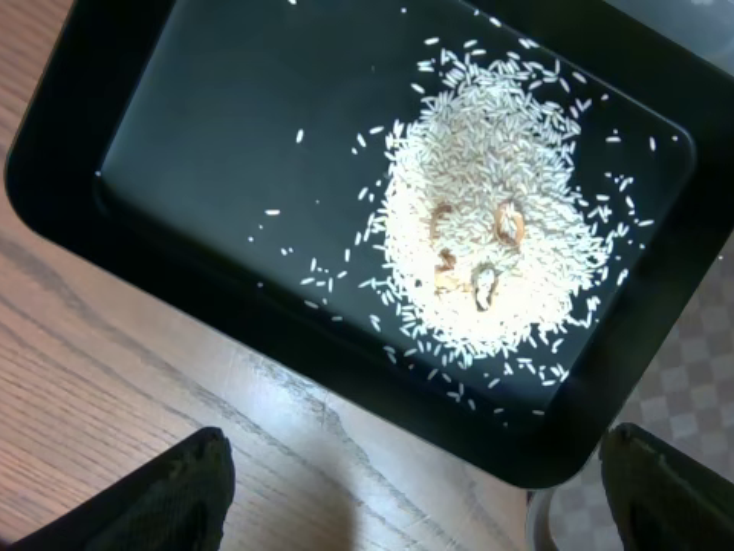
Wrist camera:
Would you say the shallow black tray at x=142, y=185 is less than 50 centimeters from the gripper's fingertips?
Yes.
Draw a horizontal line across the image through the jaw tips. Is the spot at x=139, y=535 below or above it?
Below.
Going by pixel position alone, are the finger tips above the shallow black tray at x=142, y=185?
No.
